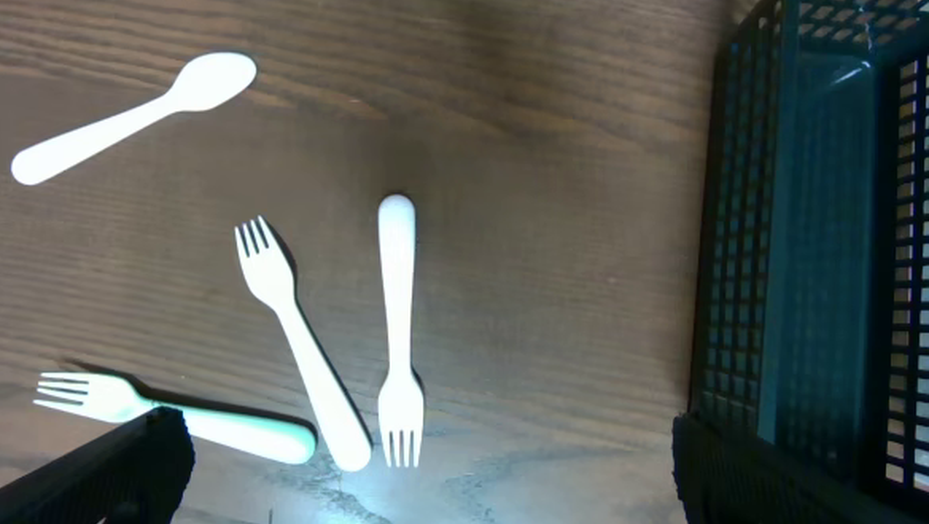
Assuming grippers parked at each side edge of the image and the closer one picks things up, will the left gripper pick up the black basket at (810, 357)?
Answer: no
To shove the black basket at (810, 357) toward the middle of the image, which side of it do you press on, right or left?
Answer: right
